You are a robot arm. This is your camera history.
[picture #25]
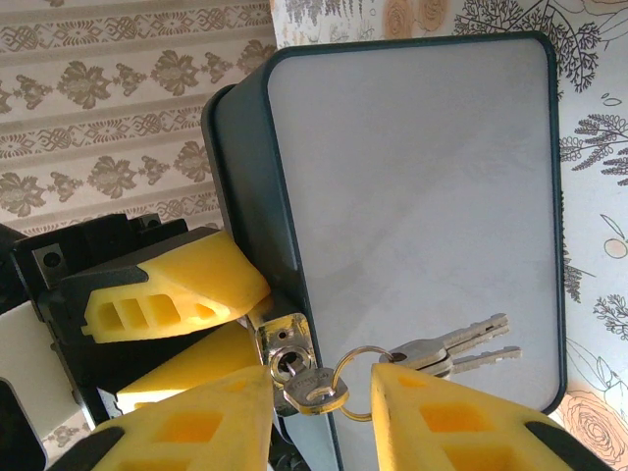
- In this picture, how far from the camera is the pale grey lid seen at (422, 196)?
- Roughly 13.4 centimeters.
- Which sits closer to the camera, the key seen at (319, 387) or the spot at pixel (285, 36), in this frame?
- The key seen at (319, 387).
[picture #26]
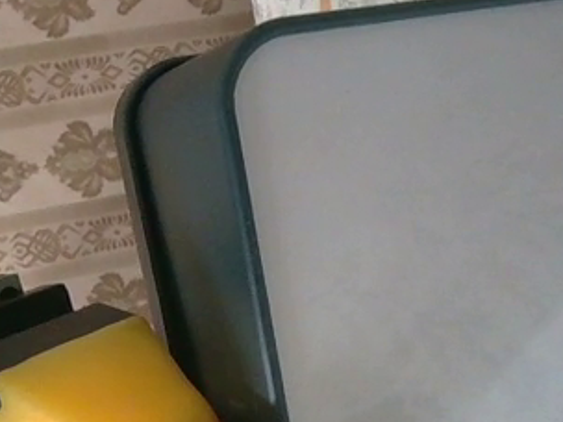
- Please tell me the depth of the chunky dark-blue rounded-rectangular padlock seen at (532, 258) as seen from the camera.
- Roughly 12.7 centimeters.
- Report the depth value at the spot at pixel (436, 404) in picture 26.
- Roughly 12.2 centimeters.
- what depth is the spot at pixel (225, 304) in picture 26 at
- Roughly 12.1 centimeters.
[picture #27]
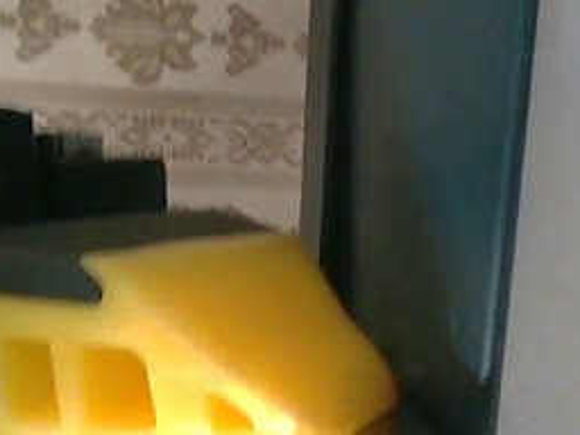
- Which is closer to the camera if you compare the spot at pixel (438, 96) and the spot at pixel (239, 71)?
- The spot at pixel (438, 96).
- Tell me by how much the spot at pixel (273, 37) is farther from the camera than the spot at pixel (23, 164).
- Roughly 48.6 centimeters.
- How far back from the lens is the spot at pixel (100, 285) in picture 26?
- Roughly 67.0 centimeters.
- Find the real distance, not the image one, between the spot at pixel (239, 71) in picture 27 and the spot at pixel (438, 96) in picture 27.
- Roughly 55.3 centimeters.
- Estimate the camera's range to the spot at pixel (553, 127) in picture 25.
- Roughly 15.5 centimeters.
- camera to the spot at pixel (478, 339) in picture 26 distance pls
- Roughly 12.4 centimeters.
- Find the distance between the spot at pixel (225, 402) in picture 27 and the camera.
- Roughly 10.7 centimeters.
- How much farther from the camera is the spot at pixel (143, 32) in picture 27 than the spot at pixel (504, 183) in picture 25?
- 48.8 centimeters.
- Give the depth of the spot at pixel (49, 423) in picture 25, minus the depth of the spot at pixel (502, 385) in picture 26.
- 2.5 centimeters.
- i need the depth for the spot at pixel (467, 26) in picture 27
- Roughly 10.1 centimeters.
